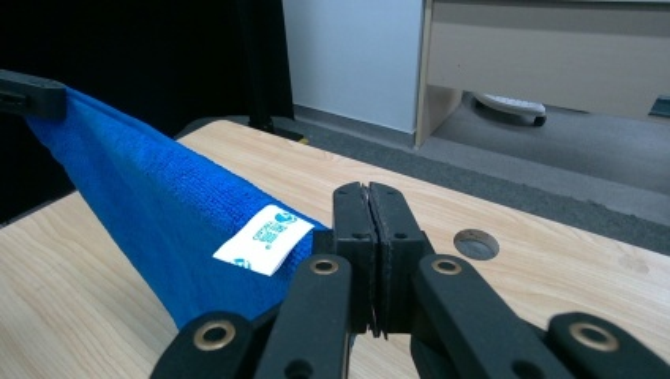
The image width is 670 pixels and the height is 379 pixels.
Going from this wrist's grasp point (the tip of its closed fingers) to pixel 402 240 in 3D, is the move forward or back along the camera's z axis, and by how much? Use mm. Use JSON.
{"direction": "back", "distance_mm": 45}

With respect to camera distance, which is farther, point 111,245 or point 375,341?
point 111,245

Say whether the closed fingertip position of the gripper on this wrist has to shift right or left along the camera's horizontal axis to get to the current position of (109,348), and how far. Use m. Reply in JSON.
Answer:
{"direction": "left", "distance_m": 0.221}

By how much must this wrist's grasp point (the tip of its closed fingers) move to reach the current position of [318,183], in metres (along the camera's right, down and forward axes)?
(-0.032, -0.014, 0.396)

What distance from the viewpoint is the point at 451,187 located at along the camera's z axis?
1406mm

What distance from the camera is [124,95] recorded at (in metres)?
1.379

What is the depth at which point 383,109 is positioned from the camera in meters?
1.680

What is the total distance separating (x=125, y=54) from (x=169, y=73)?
0.617 feet

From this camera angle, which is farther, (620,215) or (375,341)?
(620,215)

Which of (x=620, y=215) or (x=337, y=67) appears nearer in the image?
(x=620, y=215)

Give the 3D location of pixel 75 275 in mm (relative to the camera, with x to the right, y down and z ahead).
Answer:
(-302, 101, 397)

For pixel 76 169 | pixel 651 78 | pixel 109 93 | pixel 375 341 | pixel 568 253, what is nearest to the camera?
pixel 76 169

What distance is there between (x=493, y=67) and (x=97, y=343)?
1442 millimetres

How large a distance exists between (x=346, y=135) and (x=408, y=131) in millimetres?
331

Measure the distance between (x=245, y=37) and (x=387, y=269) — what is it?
1651 millimetres

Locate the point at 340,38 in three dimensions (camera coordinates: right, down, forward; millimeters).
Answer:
(29, -705, 1605)

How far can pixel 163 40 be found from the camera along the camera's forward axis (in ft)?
4.696

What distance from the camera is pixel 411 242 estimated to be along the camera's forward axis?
68mm

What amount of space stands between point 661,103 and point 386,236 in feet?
4.788

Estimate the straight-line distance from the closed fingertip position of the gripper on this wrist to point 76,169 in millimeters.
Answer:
236

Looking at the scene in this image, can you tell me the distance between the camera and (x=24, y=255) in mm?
429

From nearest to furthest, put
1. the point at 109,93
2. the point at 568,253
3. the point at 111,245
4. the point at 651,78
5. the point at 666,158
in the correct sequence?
the point at 568,253 < the point at 111,245 < the point at 651,78 < the point at 109,93 < the point at 666,158

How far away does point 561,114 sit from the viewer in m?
1.828

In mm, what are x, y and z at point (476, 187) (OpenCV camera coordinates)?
(578, -8, 1395)

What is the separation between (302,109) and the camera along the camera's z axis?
6.503 feet

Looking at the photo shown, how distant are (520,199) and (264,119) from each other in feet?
4.057

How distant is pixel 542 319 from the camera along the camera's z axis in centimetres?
31.6
